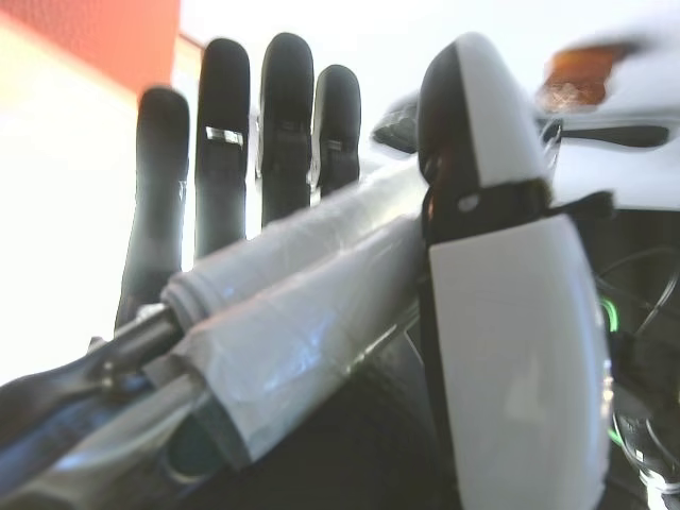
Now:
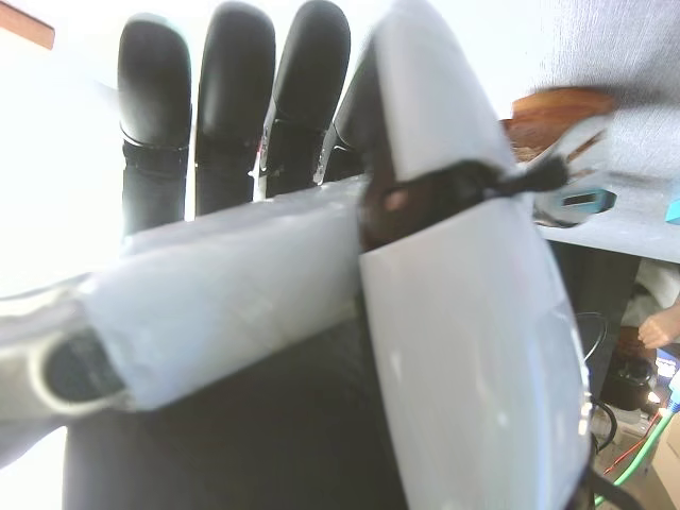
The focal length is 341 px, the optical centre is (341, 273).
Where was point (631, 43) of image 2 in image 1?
out of view
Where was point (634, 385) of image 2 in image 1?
out of view
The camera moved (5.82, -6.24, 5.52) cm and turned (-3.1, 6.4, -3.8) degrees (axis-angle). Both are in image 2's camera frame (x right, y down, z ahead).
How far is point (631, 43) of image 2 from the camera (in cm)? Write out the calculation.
Match in image 1: out of view, so can't triangulate
Depth by eye ≈ 11.2 cm
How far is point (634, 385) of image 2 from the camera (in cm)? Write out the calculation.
Match in image 1: out of view, so can't triangulate
Depth by eye ≈ 108.1 cm
